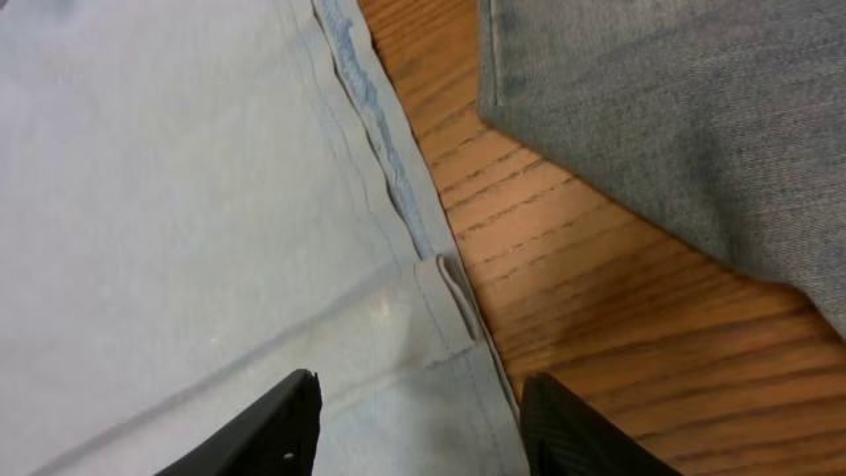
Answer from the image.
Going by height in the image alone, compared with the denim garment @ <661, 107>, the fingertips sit lower.
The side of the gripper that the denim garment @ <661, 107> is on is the right.
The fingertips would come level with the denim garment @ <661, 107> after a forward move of 0.053 meters.
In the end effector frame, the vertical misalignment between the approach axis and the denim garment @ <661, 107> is 0.054 meters up.
